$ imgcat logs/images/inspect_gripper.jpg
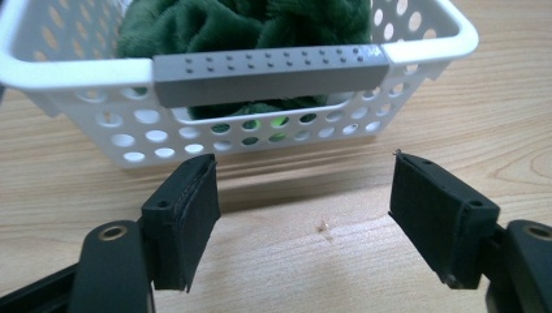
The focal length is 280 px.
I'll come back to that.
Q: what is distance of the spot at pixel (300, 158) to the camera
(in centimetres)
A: Approx. 16 cm.
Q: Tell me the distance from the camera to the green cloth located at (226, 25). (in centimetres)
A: Approx. 14 cm.
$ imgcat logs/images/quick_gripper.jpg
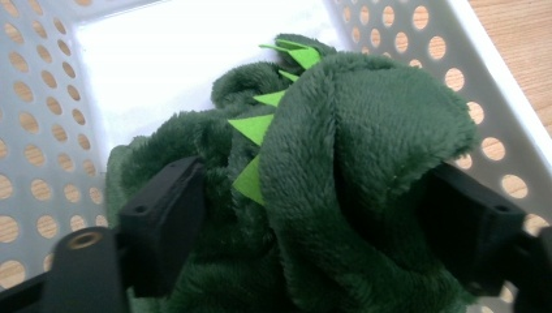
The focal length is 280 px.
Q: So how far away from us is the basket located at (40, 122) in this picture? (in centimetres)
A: Approx. 12 cm.
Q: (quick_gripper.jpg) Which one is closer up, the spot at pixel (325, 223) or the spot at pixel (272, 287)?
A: The spot at pixel (325, 223).
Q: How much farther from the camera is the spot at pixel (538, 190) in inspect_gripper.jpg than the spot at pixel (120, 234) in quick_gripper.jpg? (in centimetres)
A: 10 cm.
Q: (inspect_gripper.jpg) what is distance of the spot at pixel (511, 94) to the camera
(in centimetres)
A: Approx. 21 cm.
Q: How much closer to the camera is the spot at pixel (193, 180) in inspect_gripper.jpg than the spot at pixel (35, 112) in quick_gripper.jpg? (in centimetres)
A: 4 cm.
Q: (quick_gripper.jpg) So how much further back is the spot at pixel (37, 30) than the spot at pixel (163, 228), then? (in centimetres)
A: Approx. 7 cm.
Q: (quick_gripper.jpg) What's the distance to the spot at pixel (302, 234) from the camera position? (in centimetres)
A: Approx. 6 cm.
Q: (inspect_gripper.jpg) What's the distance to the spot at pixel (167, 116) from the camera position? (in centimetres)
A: Approx. 11 cm.
